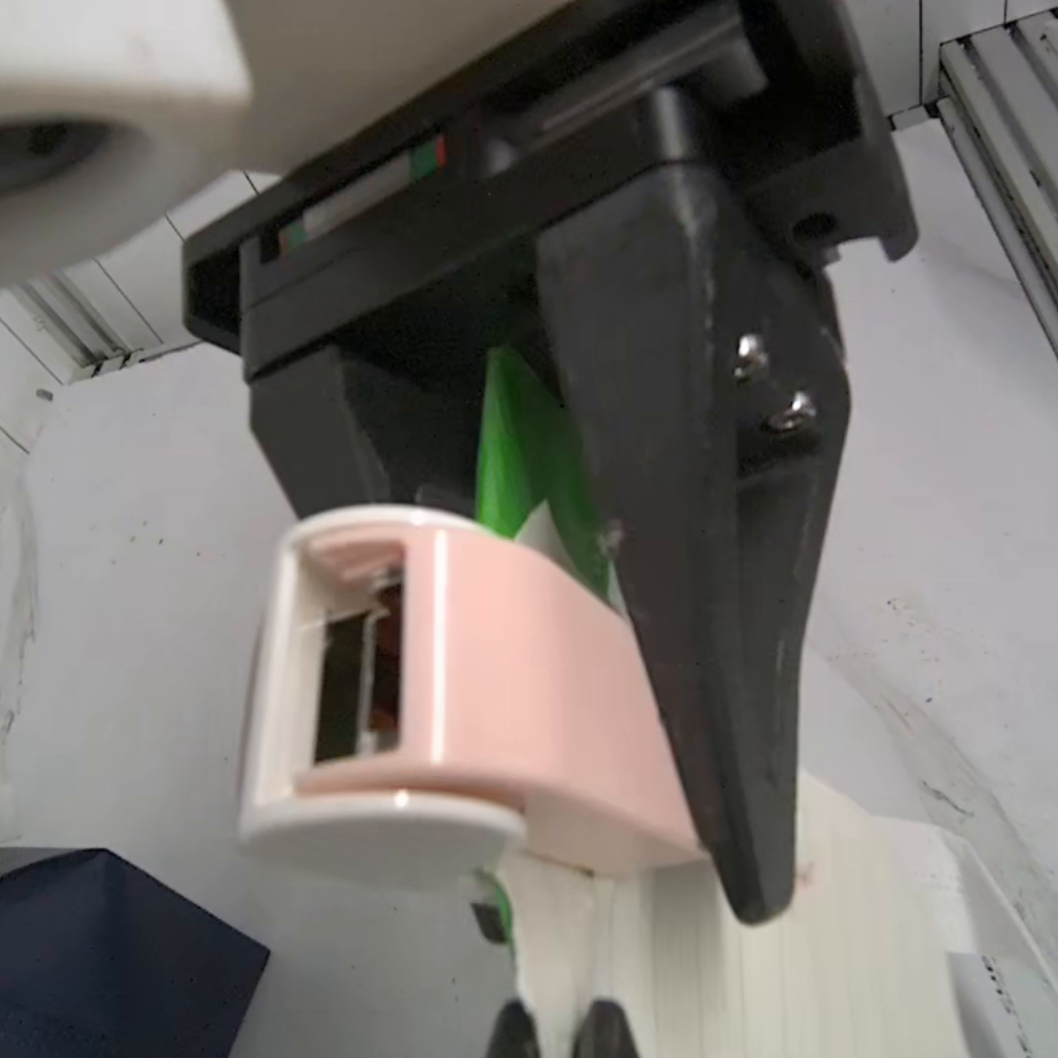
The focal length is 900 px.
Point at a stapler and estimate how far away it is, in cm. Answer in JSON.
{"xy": [444, 685], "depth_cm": 8.4}
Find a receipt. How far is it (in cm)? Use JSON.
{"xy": [803, 1045], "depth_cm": 13.5}
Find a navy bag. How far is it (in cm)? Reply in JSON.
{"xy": [58, 1019], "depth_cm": 29.3}
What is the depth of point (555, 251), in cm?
10.6
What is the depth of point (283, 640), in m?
0.092
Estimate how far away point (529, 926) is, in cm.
9.6
